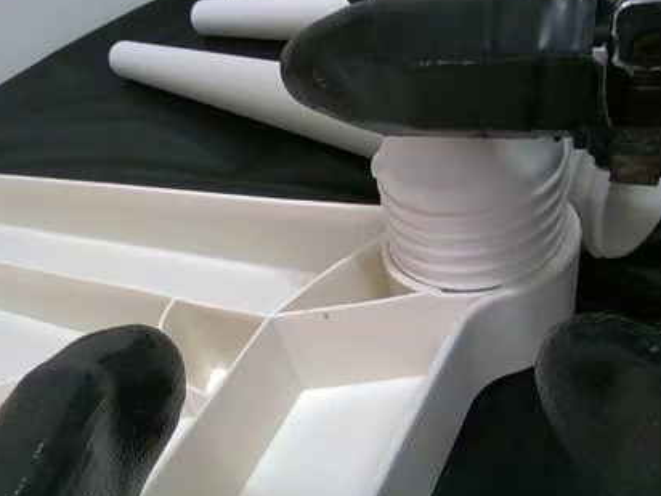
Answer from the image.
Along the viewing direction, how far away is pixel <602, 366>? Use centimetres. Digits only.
8.5
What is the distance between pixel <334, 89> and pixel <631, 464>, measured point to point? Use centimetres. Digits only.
8.5
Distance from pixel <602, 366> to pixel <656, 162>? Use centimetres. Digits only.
5.4
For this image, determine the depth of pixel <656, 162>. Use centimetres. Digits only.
12.2
